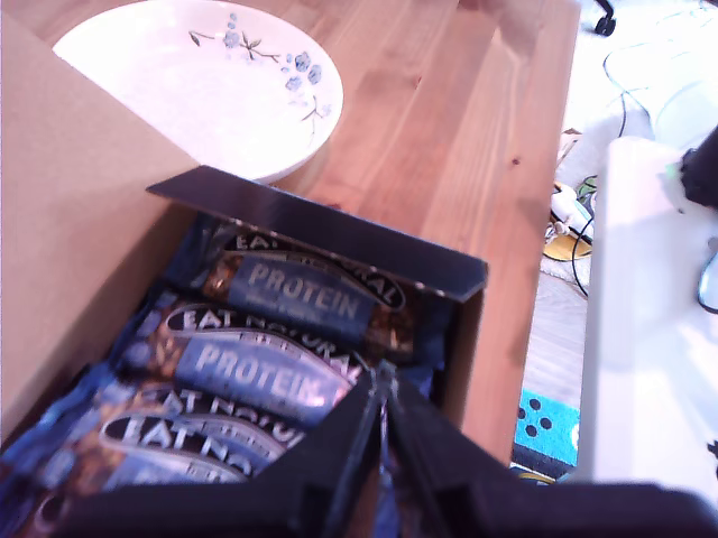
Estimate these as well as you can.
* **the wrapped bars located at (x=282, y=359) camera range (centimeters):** 21.8
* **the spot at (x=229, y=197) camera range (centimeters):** 20.9
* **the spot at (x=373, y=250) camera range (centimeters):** 20.2
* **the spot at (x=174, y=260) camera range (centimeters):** 23.9
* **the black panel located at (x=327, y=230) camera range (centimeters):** 20.7
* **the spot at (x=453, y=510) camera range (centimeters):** 6.5
